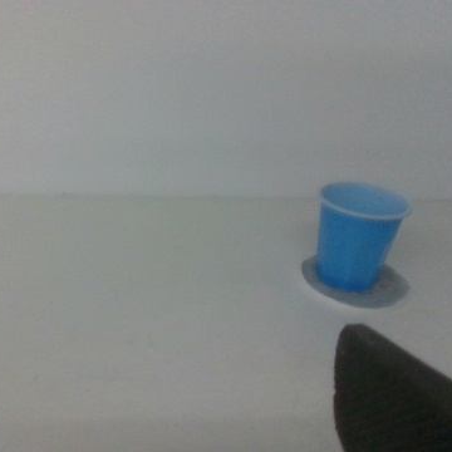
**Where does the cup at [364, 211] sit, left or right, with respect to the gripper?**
right

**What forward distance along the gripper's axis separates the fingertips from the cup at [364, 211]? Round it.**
34 cm

